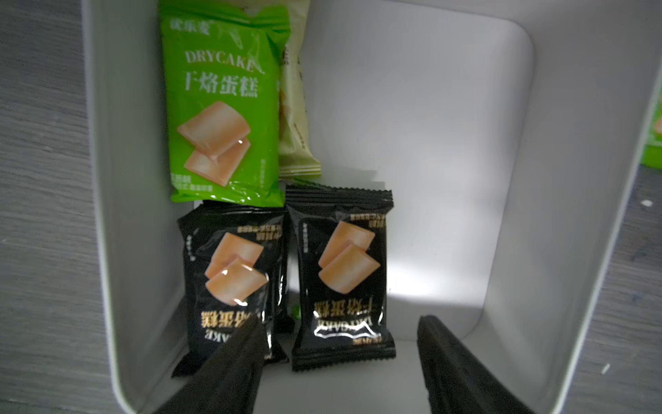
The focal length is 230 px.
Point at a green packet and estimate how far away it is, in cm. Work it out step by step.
Position in the image: (224, 42)
Opposite edges: (166, 100), (278, 104)
Size in pixels = √((278 - 166)² + (104 - 100)²) = 112 px
Physical size ≈ 4.5 cm
Distance from the camera = focal length · physical size / size in pixels = 230 · 4.5 / 112 = 9.2 cm
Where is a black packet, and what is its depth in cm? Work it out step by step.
Position in the image: (343, 332)
Opposite edges: (338, 188), (345, 361)
Size in pixels = √((345 - 338)² + (361 - 188)²) = 173 px
Physical size ≈ 8.3 cm
Distance from the camera = focal length · physical size / size in pixels = 230 · 8.3 / 173 = 11.0 cm
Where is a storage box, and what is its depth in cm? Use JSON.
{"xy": [477, 105], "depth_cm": 13.1}
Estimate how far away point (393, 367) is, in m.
0.130
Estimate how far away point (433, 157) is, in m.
0.135
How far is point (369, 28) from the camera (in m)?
0.121
